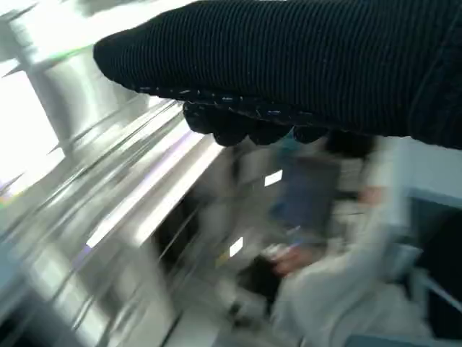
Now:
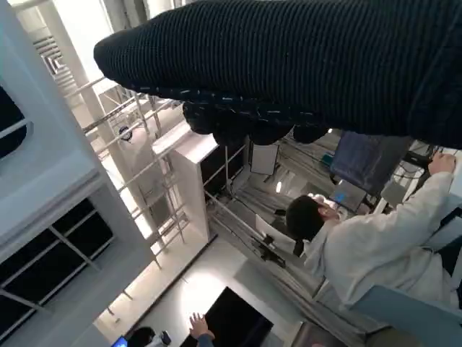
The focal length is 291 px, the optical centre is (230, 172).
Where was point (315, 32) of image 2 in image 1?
on the gripper
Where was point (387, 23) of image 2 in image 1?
on the gripper
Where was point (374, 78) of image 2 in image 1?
on the gripper
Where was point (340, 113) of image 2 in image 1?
on the gripper
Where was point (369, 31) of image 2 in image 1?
on the gripper
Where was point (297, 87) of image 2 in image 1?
on the gripper
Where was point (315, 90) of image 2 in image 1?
on the gripper
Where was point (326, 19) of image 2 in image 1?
on the gripper
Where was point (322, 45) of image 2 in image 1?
on the gripper
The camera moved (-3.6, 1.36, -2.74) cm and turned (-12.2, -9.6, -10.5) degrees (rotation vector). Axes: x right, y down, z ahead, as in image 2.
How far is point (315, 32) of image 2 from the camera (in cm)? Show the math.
Match in image 1: it moves with the camera, so can't triangulate
Estimated depth ≈ 6.5 cm
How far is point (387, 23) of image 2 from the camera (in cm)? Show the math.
Match in image 1: it moves with the camera, so can't triangulate
Estimated depth ≈ 5.8 cm
